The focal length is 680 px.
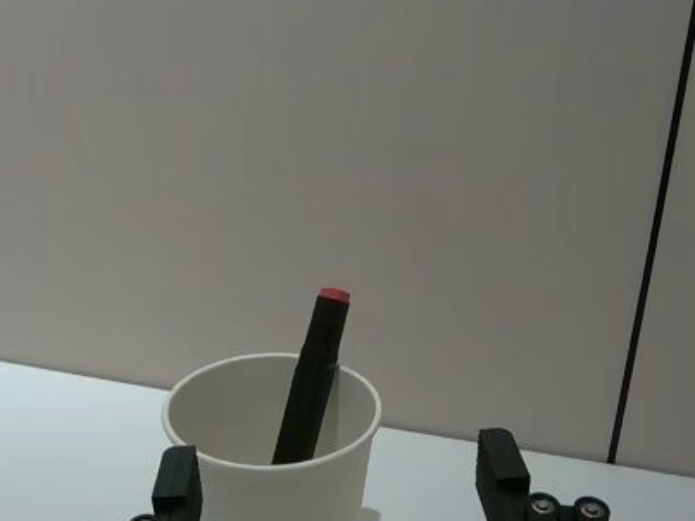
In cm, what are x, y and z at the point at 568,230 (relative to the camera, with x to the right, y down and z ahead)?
(12.1, -1.7, 37.7)

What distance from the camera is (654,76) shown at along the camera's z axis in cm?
33.9

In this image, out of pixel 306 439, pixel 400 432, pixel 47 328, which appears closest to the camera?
pixel 306 439

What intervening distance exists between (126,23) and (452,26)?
0.192 meters

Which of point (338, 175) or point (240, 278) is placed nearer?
point (338, 175)

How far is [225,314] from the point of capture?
0.453 m

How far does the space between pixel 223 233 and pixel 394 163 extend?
4.75 inches

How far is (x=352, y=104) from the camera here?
15.02 inches

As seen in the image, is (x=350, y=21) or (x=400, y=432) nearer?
(x=350, y=21)

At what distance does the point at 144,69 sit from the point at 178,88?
25 mm

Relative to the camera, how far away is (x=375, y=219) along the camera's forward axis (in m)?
0.403

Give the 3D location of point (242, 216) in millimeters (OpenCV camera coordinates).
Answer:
(-66, -28, 424)

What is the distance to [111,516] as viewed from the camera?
0.365 meters

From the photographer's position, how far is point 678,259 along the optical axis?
1.208 ft

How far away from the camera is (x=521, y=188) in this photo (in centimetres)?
37.5

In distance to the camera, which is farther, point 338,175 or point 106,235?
point 106,235

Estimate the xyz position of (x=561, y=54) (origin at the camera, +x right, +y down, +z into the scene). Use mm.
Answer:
(108, -104, 346)

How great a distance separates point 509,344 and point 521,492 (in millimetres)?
266

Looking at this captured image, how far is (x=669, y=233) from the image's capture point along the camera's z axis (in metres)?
0.365

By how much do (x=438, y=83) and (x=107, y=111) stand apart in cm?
20.7

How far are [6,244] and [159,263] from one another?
0.123 metres

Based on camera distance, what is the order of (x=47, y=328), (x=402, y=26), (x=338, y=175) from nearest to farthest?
(x=402, y=26) → (x=338, y=175) → (x=47, y=328)

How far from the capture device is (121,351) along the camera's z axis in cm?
48.6
